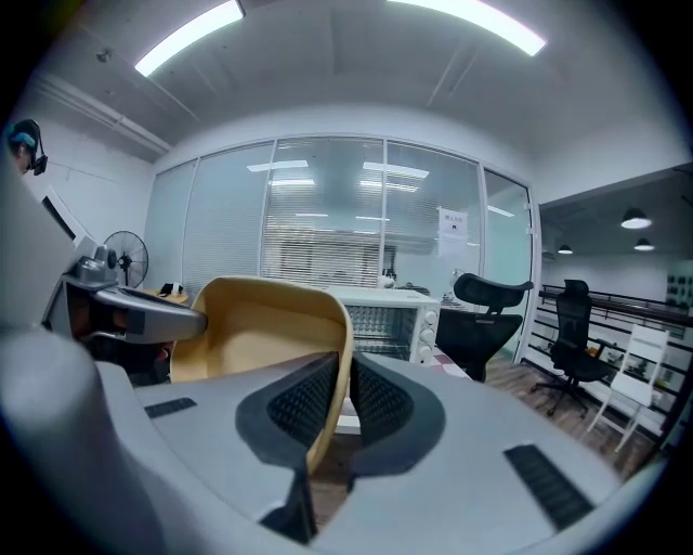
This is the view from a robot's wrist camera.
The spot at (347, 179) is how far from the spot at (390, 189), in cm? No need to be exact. 39 cm
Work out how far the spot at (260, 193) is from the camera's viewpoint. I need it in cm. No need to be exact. 132 cm
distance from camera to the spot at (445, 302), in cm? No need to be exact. 137 cm
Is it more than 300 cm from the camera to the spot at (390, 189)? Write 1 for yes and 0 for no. 0
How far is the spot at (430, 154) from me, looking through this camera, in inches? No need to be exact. 50 in
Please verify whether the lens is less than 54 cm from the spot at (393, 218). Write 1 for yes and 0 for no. 0
